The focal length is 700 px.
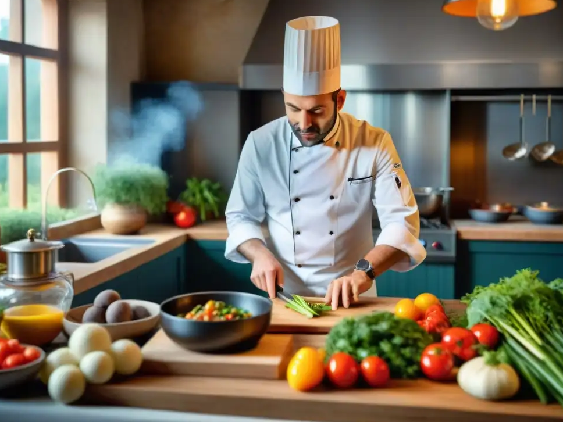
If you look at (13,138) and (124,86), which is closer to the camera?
(13,138)

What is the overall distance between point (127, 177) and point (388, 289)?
1571 mm

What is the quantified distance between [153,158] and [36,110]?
0.80 metres

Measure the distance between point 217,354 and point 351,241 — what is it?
1.15 m

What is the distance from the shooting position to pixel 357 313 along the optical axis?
78.0 inches

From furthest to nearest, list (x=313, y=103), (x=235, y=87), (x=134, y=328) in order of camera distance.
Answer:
(x=235, y=87), (x=313, y=103), (x=134, y=328)

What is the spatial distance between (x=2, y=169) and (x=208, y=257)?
121cm

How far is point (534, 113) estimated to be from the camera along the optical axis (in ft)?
14.4

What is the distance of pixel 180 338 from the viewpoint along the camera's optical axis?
1.55 metres

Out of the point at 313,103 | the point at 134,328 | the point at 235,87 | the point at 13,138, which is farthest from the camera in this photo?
the point at 235,87

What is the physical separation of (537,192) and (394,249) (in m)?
2.57

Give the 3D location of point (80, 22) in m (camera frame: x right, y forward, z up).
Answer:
(-1.18, 4.09, 1.11)

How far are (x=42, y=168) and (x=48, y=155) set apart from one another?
0.35 ft

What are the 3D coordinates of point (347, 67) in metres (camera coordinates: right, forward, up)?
(0.39, 4.07, 0.84)

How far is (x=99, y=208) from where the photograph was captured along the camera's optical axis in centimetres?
386

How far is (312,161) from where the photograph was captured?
256cm

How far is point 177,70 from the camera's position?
15.6ft

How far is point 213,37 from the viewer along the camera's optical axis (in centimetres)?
469

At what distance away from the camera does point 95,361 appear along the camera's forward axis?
4.71 ft

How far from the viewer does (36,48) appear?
3.71 m

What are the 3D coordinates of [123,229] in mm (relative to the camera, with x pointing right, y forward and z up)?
(-867, 3815, -101)

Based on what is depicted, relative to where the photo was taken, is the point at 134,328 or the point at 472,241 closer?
the point at 134,328

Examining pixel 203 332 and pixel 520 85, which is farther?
pixel 520 85
